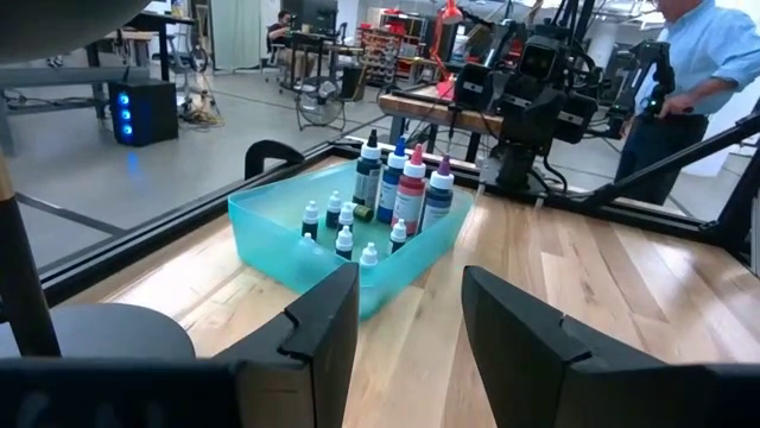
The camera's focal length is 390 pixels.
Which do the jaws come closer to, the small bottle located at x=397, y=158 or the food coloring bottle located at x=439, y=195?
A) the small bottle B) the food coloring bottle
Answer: B
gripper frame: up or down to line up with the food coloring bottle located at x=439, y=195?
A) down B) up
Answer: A
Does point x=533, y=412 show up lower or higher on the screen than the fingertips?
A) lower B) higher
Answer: A
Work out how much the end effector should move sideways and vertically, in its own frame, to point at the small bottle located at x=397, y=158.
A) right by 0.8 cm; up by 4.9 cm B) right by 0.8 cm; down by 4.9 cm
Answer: B
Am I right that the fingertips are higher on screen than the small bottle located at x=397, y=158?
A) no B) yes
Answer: A
